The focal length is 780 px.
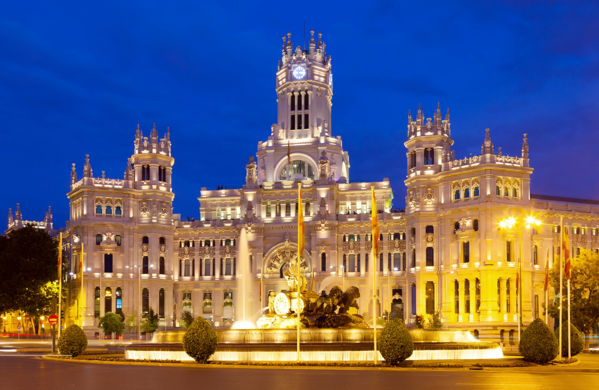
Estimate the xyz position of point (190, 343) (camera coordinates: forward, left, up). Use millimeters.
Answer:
(42719, 5983, -8160)

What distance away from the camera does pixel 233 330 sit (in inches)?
1998

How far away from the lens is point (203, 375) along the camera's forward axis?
118 feet

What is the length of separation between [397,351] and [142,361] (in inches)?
594

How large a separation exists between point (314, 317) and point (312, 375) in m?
17.7

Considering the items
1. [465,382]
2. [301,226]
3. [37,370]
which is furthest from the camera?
[301,226]

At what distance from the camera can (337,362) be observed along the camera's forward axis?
4269cm

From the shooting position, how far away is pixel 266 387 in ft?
99.2

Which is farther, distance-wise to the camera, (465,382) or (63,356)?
(63,356)

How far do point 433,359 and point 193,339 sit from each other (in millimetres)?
13912

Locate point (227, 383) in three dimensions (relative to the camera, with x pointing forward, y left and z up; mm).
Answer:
(32094, 2967, -7741)

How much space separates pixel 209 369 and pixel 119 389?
10.5 metres

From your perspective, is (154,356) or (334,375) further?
(154,356)

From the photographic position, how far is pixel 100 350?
60.8 metres

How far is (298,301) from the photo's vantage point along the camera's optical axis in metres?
45.7

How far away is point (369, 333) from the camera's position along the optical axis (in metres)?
49.3

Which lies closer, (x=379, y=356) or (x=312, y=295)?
(x=379, y=356)

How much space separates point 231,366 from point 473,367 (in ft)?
41.7

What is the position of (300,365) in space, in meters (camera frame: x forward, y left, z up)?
(41.59, -0.05, -9.07)

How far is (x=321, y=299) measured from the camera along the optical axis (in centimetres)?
5488

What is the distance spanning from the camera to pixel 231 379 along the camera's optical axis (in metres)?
33.8

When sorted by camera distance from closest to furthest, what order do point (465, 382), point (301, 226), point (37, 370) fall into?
point (465, 382) → point (37, 370) → point (301, 226)

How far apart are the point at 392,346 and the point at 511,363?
312 inches
